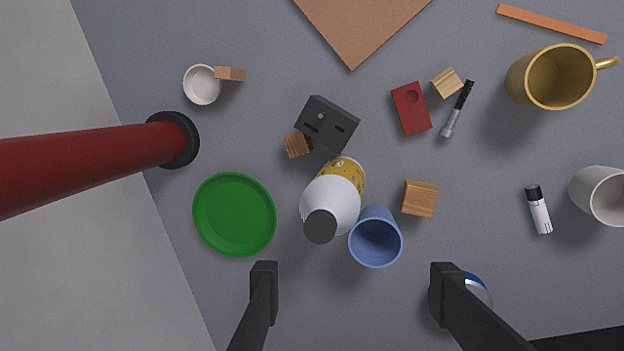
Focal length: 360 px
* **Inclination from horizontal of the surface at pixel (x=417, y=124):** 0°
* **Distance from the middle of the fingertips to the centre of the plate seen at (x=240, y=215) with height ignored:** 9 inches
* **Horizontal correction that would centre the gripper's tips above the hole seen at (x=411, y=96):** 4 inches
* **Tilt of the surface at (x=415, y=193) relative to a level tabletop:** 0°
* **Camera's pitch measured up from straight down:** 16°
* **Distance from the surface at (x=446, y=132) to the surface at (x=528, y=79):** 5 inches
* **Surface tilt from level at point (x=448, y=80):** 0°
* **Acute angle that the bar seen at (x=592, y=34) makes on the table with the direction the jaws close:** 18°
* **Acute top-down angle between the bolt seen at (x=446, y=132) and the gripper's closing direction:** 70°
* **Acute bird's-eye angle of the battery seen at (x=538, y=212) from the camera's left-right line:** 69°
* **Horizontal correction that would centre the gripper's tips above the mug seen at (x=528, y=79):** 9 inches
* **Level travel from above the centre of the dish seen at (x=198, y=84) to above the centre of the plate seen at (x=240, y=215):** 8 inches
